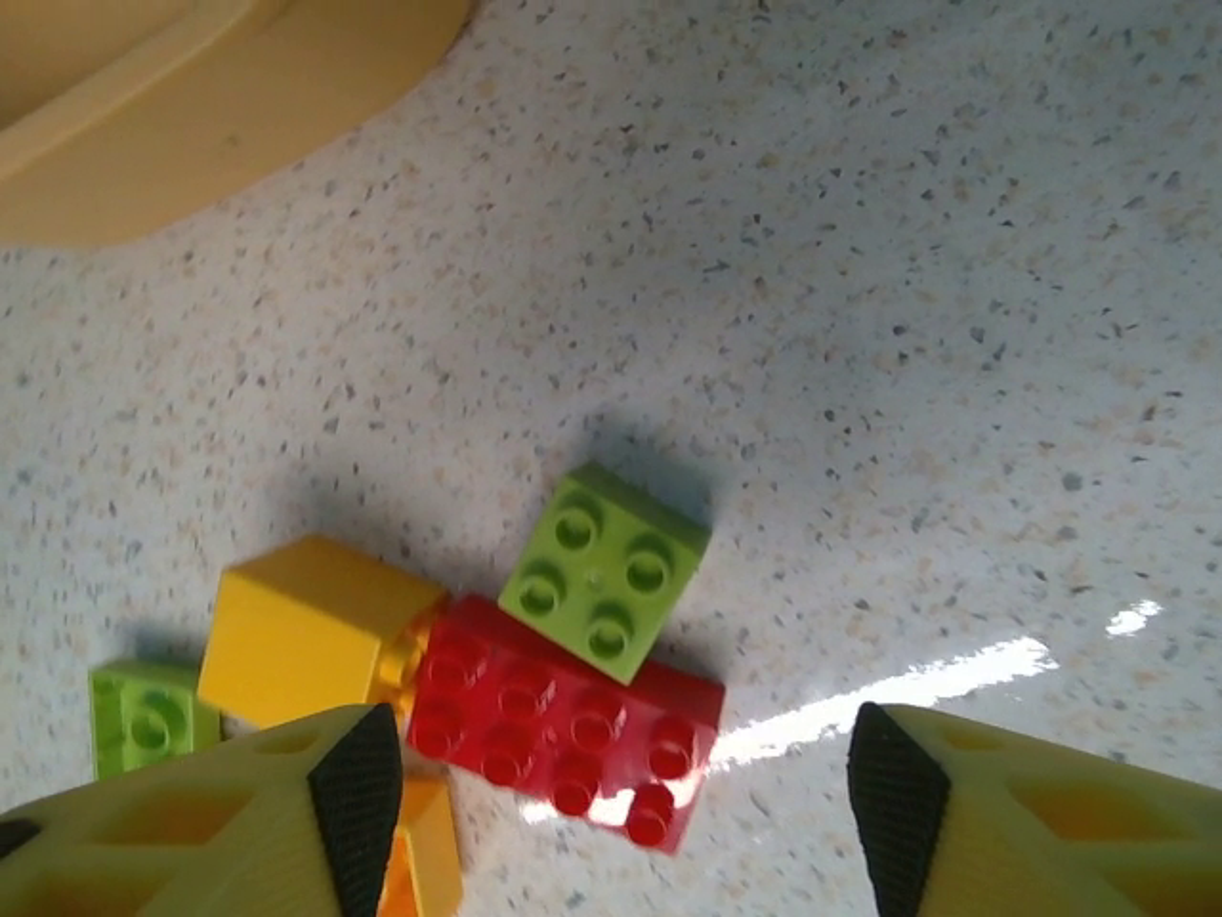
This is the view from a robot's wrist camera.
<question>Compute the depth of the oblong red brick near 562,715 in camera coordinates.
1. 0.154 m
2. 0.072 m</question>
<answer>1.</answer>
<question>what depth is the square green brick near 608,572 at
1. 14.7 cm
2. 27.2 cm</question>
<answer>1.</answer>
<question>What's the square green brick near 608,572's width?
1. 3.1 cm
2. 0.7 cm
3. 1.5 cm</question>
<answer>1.</answer>
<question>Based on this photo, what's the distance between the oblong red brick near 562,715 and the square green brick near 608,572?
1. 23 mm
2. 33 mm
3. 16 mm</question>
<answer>2.</answer>
